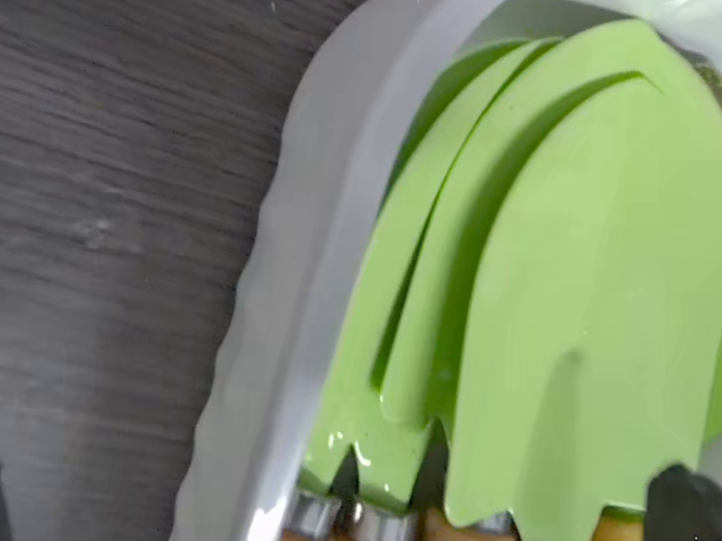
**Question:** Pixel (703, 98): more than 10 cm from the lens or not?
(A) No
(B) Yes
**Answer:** B

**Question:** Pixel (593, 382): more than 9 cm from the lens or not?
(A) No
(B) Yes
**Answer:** B

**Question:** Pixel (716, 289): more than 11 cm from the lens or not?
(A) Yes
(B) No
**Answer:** A

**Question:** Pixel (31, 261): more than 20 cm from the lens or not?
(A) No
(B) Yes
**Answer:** A

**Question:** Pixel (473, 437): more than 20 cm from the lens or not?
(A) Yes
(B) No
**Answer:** B

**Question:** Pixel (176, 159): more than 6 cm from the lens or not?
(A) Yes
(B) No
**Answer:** A

